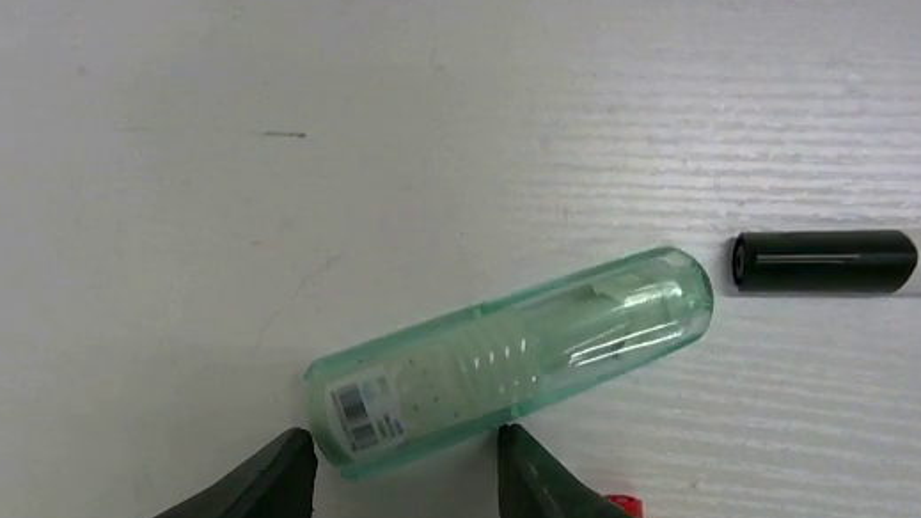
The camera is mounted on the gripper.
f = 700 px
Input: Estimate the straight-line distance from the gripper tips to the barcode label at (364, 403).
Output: 0.5 inches.
